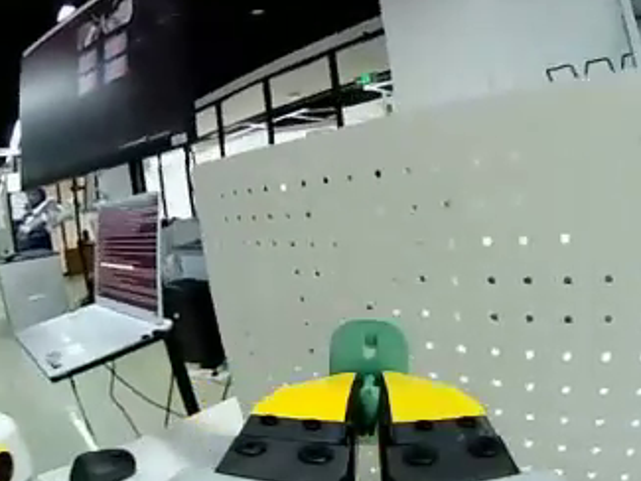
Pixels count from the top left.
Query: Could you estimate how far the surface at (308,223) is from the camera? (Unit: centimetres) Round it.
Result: 36 cm
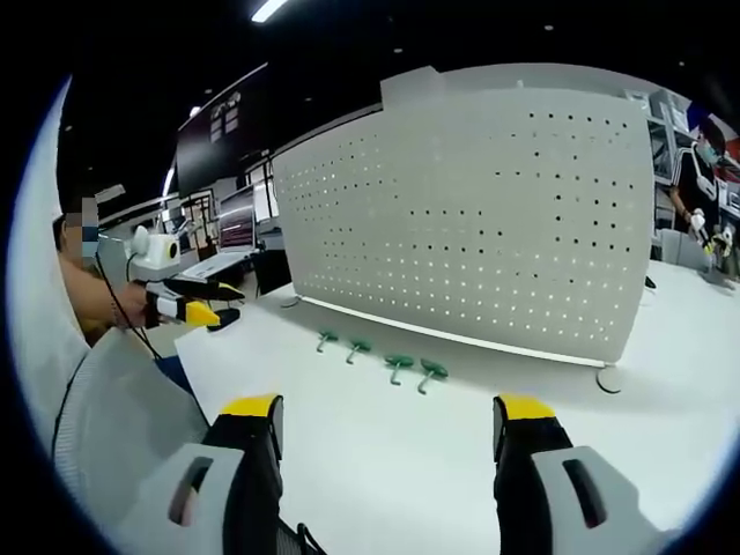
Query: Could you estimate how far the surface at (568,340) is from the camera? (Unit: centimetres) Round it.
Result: 27 cm
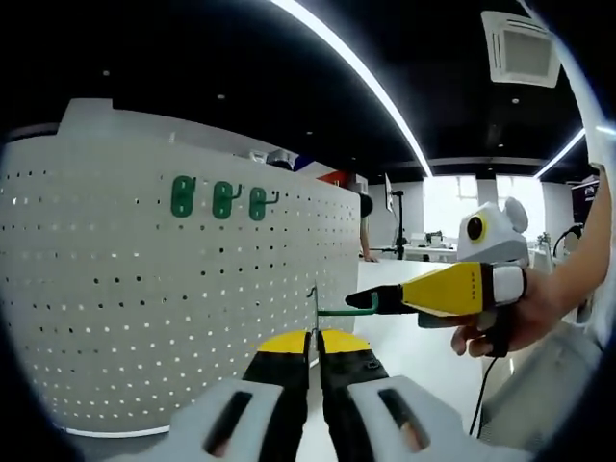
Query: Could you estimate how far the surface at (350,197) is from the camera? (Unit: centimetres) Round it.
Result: 45 cm
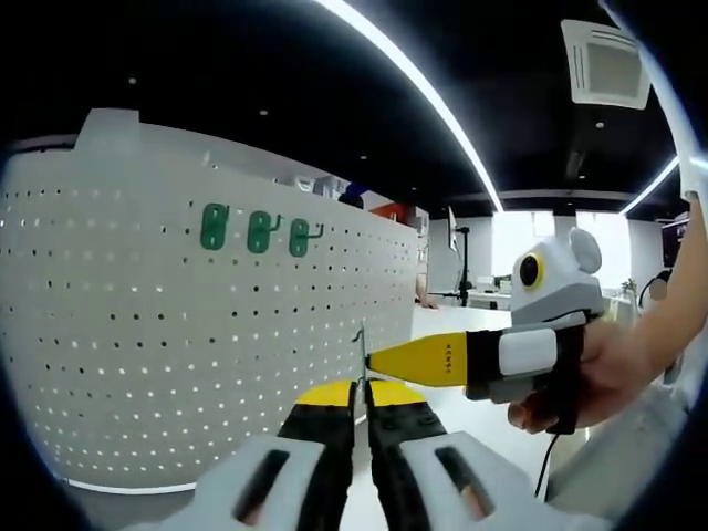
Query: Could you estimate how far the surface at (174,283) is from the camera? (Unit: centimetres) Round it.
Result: 16 cm
